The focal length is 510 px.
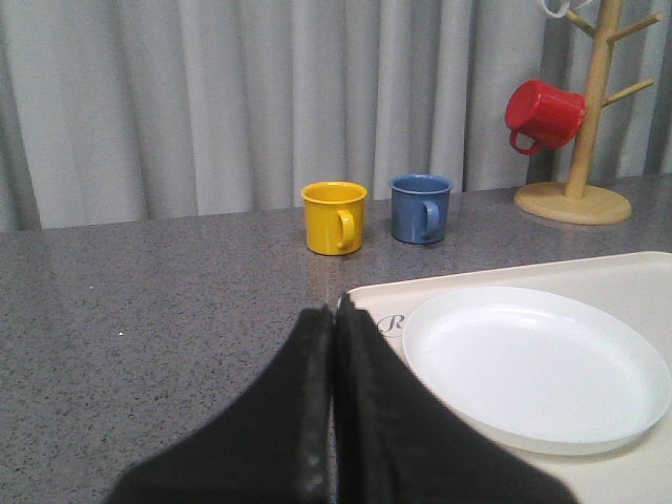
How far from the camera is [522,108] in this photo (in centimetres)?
66.9

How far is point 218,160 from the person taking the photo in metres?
0.71

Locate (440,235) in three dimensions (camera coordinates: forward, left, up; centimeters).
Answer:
(62.7, -12.6, -0.9)

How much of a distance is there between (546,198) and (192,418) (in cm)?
58.4

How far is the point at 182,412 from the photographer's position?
1.177 ft

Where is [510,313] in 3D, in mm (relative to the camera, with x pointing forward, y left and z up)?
(463, -156, -76)

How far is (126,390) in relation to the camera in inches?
14.99

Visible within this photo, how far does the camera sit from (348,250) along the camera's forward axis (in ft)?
1.96

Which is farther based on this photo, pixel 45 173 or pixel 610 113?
pixel 610 113

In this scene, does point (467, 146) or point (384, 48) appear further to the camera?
point (467, 146)

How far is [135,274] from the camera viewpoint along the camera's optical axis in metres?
0.56

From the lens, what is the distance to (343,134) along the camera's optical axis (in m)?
0.75

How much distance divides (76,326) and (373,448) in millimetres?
462

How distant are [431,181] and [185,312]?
338mm

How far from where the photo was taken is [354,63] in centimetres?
72.8

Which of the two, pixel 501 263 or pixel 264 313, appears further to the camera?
pixel 501 263

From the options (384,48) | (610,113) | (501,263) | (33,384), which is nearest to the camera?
(33,384)

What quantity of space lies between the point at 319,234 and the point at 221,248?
12.5cm

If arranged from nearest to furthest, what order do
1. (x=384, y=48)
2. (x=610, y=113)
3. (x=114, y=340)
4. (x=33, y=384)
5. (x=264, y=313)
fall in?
1. (x=33, y=384)
2. (x=114, y=340)
3. (x=264, y=313)
4. (x=384, y=48)
5. (x=610, y=113)

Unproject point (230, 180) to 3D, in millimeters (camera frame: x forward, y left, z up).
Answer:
(722, 149, 68)

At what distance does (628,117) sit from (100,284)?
801 mm

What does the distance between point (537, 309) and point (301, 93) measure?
0.42 m

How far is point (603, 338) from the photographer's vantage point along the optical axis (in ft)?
1.36
